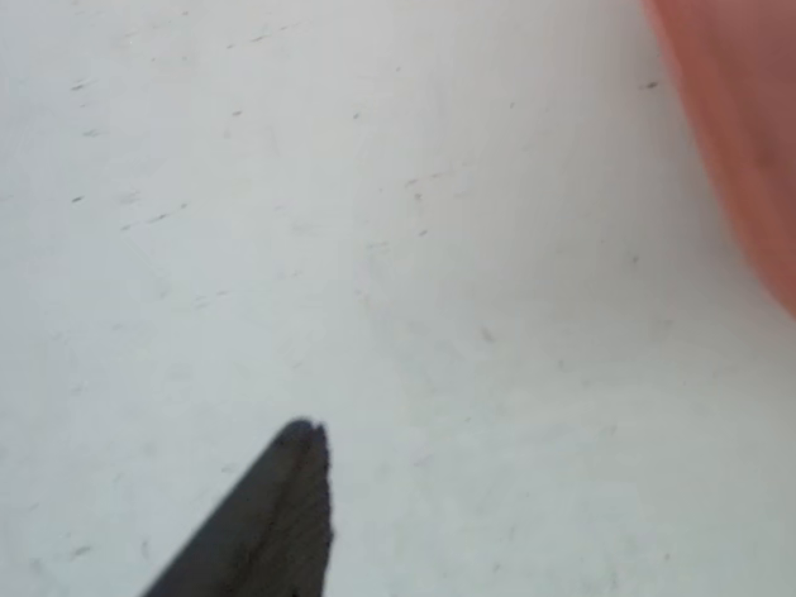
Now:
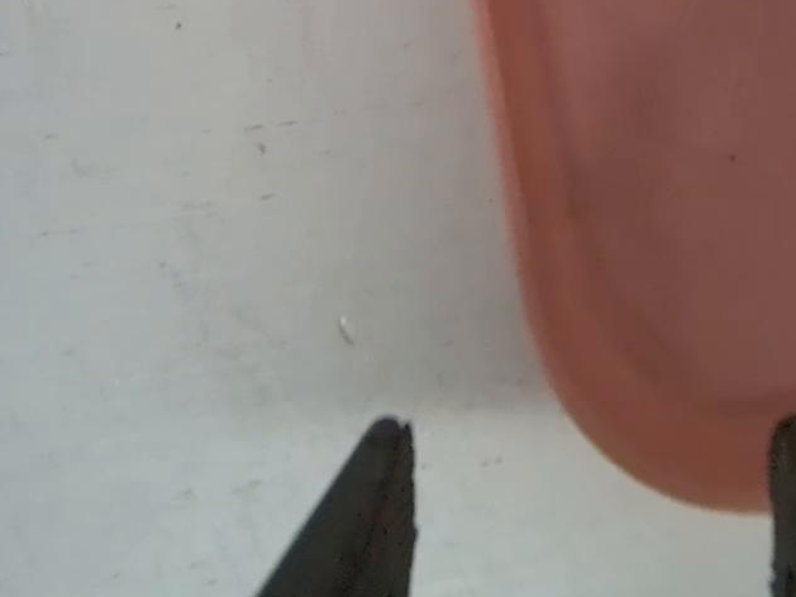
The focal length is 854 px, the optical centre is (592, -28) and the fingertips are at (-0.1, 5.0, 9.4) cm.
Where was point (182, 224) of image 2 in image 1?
[367, 260]
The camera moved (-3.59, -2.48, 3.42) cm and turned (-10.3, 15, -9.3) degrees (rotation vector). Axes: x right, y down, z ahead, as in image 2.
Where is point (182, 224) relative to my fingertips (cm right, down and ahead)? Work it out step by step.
In image 1: (367, 260)
Lens distortion: small
With the camera's turn undone = (367, 260) rotated by (10.3, -15, 9.3) degrees = (83, 59)
Parallax in y = 59 − 224 = -165 px
Pixels from centre = 59 − (-28) = 87 px
Depth = (focal length × move down − pixels from centre × move ahead) / parallax = (854 × (-2.48) − 87 × 3.42) / (-165) = (-2117.92 − 297.54) / (-165) = -2415.46 / (-165) = 14.6 cm
Right of the camera ≈ -7.1 cm
Down from the camera ≈ 4.1 cm
Offset = (right, down, depth) − fingertips = (-7.1, 4.1, 14.6) − (-0.1, 5.0, 9.4) = (-7.0, -0.9, 5.2) cm
If I closed now, would that point be between the fingertips? no
